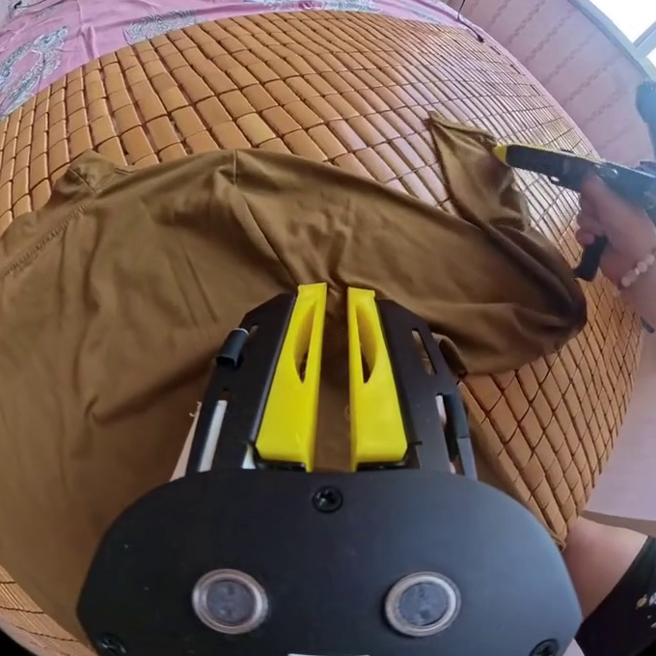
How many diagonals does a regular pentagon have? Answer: Five
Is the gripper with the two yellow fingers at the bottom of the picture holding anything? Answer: No, its fingers look empty.
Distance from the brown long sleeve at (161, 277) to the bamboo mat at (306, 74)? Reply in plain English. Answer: Somewhere around 332 millimeters.
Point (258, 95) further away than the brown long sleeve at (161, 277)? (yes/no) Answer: Yes.
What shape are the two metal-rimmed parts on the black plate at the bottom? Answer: Round
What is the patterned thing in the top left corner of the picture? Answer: It is a pink cloth with a printed design on it.
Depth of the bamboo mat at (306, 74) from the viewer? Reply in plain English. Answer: Depth: 269 millimeters.
